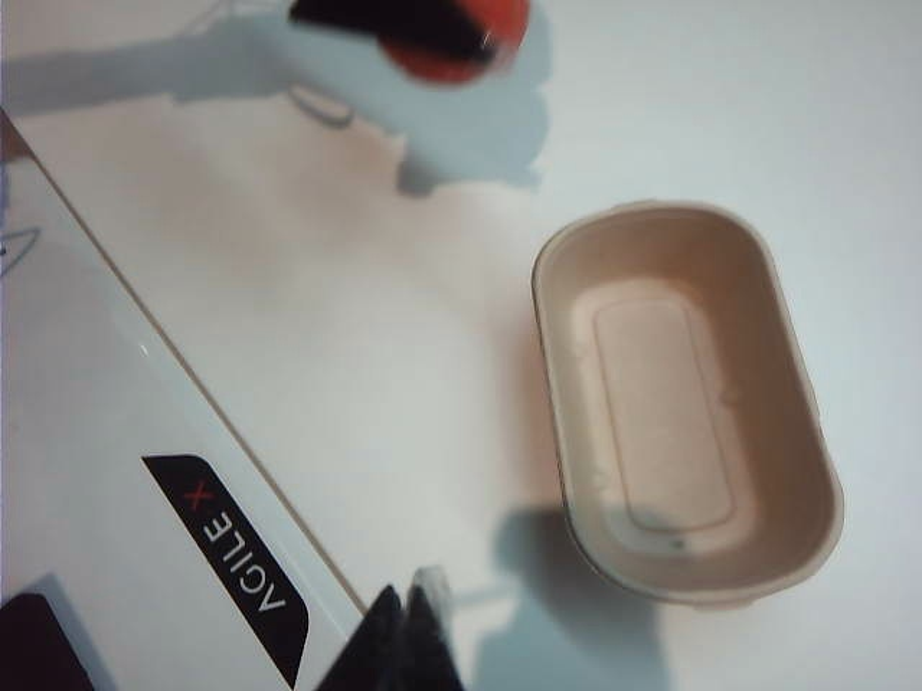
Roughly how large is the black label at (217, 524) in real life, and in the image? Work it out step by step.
Real size ≈ 12.8 cm
Edge pixels: (173, 456), (301, 651)
Apparent size = √((301 − 173)² + (651 − 456)²) = 233 px
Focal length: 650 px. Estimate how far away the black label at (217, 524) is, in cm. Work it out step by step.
Depth = focal length × real size ÷ apparent size = 650 × 12.8 ÷ 233 = 35.7 cm
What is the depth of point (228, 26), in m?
0.49
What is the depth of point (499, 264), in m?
0.39
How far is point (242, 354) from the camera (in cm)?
38.6
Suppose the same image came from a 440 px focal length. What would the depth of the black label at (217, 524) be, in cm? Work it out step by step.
Depth = focal length × real size ÷ apparent size = 440 × 12.8 ÷ 233 = 24.2 cm
